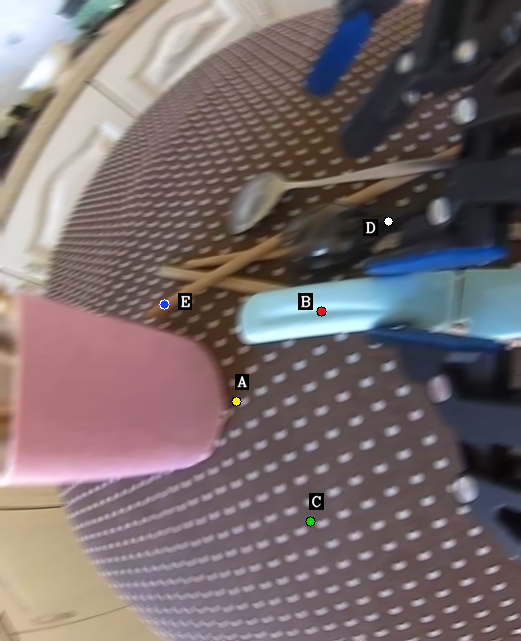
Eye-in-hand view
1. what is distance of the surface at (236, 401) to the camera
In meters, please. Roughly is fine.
0.17 metres
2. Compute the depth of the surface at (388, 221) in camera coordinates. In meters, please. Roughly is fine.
0.14 metres
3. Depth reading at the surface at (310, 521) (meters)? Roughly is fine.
0.13 metres
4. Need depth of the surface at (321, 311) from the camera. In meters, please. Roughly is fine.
0.13 metres
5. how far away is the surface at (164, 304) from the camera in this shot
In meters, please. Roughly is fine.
0.19 metres
